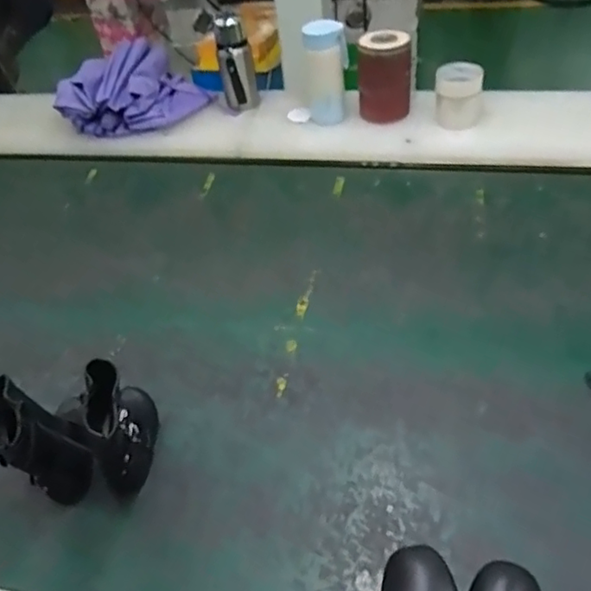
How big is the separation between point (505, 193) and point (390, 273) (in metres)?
0.29

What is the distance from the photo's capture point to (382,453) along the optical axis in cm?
70.7

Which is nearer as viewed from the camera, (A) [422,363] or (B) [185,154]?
(A) [422,363]

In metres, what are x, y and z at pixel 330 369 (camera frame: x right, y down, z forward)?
(0.048, 0.100, 0.807)

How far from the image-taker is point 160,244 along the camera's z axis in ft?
3.60

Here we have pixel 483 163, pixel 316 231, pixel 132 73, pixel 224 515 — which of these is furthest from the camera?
pixel 132 73

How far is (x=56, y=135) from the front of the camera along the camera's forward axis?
150.8 cm

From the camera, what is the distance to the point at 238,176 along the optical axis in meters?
1.17

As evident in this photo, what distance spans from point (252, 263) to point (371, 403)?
1.133 ft

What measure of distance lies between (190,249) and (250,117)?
0.38 meters

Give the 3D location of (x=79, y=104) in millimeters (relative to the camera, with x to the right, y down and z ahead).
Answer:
(-444, -394, 1222)

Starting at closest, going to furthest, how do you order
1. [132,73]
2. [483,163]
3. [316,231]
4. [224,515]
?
[224,515]
[316,231]
[483,163]
[132,73]

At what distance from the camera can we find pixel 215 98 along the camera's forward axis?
4.473 ft

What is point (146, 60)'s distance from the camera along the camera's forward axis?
131.3 centimetres

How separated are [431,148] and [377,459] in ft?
2.21

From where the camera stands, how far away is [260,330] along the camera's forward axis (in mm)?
874

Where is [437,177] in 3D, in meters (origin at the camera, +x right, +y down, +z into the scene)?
(0.264, -0.219, 1.104)

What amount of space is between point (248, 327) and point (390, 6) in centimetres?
147.9

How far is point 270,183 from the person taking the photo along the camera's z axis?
1.13 m

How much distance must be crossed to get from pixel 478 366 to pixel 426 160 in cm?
50.6

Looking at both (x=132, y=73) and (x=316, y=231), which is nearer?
(x=316, y=231)

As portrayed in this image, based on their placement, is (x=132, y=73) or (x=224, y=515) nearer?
(x=224, y=515)

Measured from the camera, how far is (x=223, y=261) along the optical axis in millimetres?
1016
